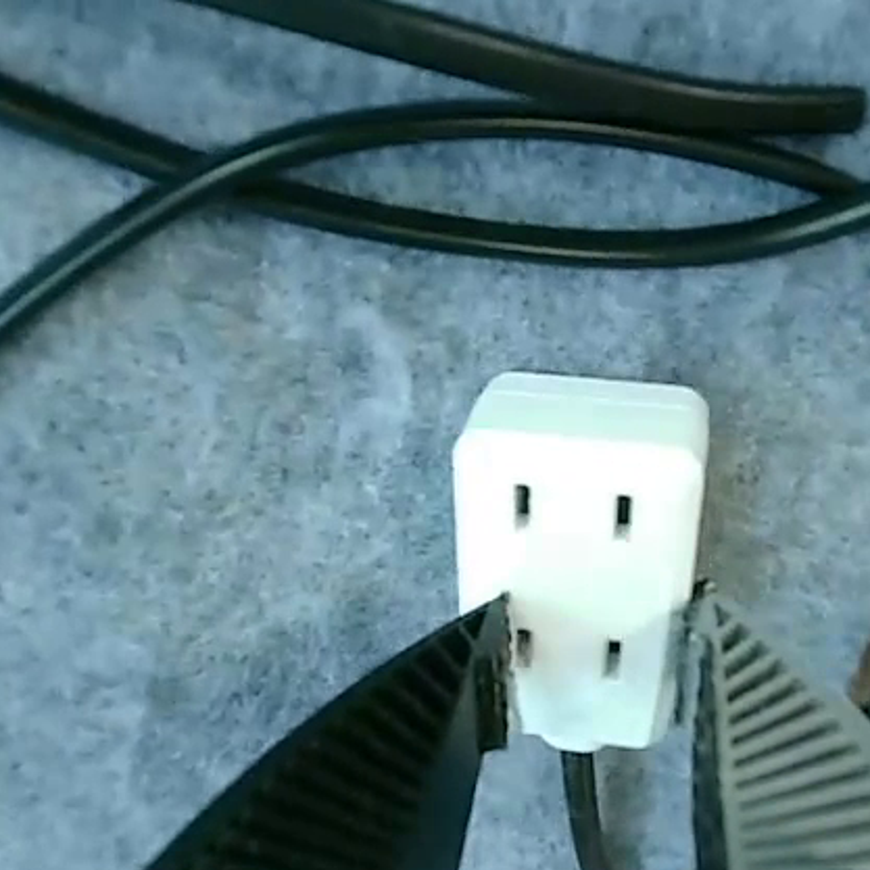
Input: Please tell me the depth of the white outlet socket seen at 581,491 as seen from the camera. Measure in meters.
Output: Approx. 0.132 meters
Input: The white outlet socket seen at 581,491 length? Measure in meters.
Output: Approx. 0.059 meters
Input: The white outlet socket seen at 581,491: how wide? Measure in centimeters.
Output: Approx. 3.4 centimeters
